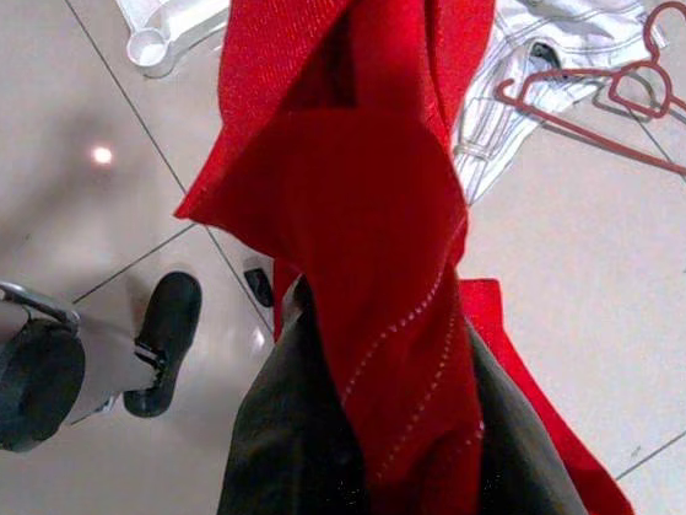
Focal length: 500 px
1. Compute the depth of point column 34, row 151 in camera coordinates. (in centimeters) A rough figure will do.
70
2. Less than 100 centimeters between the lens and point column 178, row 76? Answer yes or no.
Yes
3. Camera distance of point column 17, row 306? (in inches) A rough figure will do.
14
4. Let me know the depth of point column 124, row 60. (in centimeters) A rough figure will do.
70
